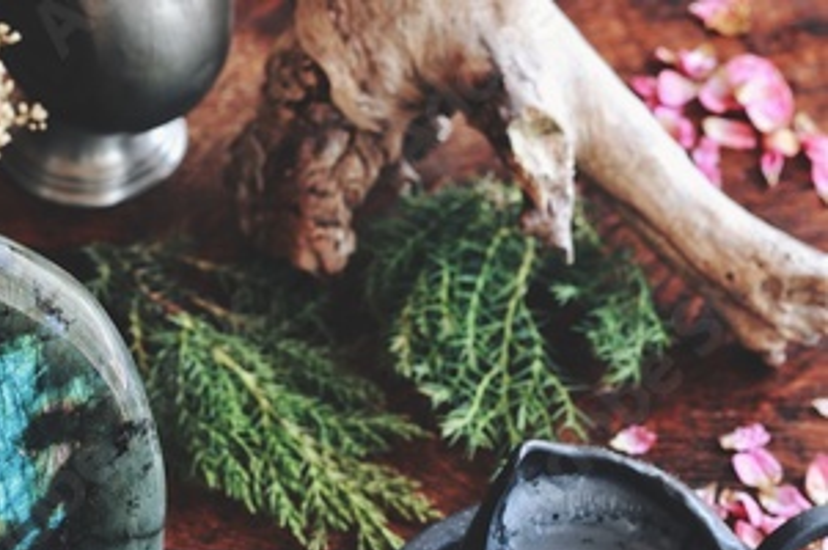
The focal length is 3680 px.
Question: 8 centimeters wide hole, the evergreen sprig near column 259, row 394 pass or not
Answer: Yes

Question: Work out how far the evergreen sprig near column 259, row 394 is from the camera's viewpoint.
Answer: Roughly 82.2 centimeters from the viewpoint.

